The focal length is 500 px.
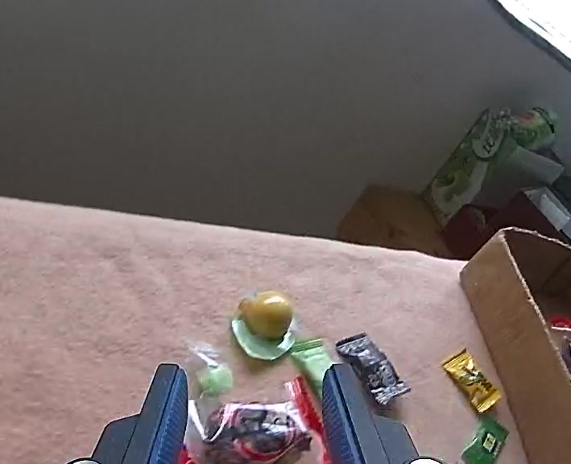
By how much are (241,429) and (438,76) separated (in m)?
0.759

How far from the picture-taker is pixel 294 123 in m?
0.804

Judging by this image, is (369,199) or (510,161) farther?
(369,199)

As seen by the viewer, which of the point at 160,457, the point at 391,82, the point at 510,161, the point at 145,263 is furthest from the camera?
the point at 510,161

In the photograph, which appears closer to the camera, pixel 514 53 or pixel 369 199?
pixel 514 53

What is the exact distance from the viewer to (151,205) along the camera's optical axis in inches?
33.18

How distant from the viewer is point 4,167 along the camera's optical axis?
0.688m

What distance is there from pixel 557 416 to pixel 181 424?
0.931ft

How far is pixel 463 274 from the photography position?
407 mm

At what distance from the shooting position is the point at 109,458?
79 mm

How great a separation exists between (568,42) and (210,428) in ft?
7.229

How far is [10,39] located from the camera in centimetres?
55.0

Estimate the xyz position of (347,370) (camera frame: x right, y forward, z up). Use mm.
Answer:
(15, 113, -32)

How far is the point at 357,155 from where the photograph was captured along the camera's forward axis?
0.898 m

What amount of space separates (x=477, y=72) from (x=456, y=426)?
71.3cm

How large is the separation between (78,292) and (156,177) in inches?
22.98

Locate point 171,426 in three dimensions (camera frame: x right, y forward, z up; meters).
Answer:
(-0.023, 0.093, -0.039)

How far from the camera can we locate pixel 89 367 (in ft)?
0.711

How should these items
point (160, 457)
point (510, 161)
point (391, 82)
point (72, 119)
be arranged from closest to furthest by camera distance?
point (160, 457)
point (72, 119)
point (391, 82)
point (510, 161)

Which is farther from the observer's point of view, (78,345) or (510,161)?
(510,161)

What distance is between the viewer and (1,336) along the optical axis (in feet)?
0.668

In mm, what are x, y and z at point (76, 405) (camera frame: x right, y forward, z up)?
(-94, 200, -78)

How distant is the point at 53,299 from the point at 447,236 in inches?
32.78
